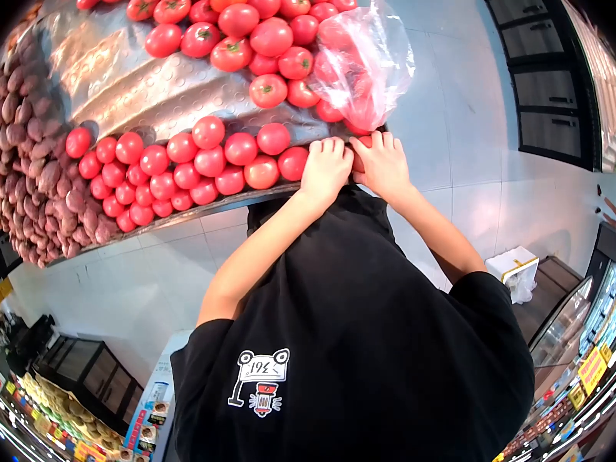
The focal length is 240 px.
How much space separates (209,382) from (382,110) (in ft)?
1.63

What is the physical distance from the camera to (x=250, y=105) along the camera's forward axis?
1.362 ft

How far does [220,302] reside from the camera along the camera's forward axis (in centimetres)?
35.9

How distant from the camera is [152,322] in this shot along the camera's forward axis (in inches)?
68.68

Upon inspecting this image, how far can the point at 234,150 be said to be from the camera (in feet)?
1.45

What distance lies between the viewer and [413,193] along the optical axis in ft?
1.33

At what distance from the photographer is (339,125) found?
51.3cm

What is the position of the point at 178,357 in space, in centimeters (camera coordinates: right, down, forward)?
(-20.9, 20.0, 29.8)

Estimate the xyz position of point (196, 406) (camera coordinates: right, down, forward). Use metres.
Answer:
(-0.124, 0.192, 0.186)

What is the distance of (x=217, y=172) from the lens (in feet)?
1.56

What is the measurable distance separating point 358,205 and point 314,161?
6.00 inches

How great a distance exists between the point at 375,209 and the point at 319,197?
0.529 feet

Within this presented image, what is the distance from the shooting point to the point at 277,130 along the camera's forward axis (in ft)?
1.47

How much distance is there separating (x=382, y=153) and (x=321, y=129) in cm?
14.7

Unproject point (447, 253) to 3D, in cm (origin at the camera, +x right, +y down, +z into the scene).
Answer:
(25.3, 3.9, 37.6)

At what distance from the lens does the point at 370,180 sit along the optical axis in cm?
44.9

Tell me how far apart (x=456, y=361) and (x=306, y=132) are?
490 millimetres

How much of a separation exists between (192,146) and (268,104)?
0.18 m
